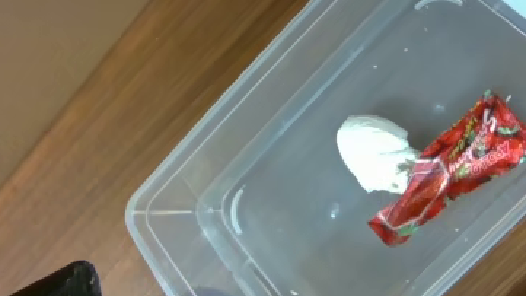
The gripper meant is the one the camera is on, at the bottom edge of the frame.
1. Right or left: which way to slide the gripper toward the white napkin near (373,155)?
Right
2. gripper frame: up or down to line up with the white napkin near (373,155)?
Down
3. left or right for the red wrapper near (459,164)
Right
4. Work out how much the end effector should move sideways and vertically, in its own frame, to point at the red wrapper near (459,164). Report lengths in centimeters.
10 cm to the right; 11 cm down
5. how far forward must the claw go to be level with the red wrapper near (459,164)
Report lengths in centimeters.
24 cm
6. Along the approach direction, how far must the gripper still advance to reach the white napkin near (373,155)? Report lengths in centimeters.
23 cm
